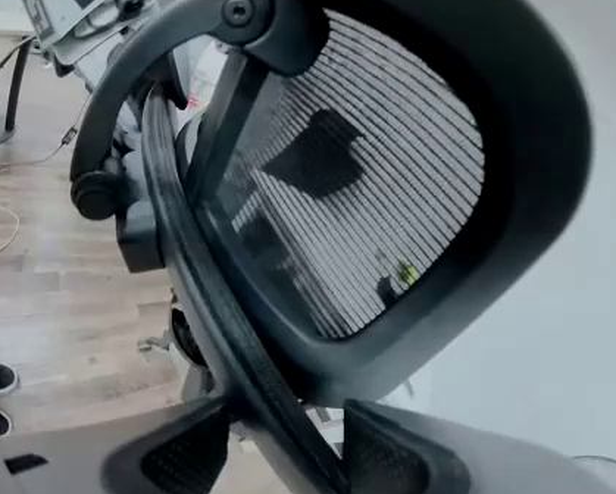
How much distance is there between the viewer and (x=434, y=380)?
32.79 inches

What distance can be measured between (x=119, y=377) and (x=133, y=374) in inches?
2.32

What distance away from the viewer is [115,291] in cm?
79.4

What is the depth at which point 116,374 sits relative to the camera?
1.925 ft

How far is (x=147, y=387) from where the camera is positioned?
2.154 ft

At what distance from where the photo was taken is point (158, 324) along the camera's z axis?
877 mm

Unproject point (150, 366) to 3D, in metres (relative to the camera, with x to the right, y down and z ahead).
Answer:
(-0.683, 0.502, 0.723)

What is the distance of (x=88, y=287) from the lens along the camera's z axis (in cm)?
69.4

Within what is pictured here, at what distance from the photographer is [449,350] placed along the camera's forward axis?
0.83m

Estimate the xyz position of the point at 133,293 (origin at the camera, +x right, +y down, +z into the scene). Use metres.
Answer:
(-0.851, 0.197, 0.868)

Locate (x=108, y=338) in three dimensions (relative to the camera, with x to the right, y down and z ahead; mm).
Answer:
(-824, 348, 643)

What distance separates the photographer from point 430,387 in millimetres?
673

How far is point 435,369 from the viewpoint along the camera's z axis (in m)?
0.84
